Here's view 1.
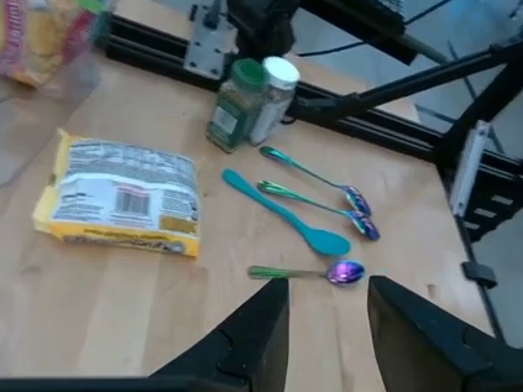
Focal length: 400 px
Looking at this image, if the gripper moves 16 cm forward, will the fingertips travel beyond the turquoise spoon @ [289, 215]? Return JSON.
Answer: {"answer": false}
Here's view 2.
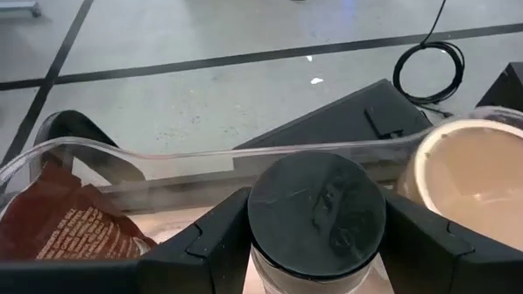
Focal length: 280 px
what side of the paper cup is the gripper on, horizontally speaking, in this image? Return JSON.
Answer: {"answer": "left"}
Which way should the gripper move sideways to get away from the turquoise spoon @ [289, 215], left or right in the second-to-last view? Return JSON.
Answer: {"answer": "right"}
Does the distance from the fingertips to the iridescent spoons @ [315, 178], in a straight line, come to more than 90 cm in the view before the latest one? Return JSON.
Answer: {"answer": false}
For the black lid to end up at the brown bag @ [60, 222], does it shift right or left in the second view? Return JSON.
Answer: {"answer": "left"}
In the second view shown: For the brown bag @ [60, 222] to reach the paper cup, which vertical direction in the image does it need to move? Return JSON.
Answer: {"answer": "up"}
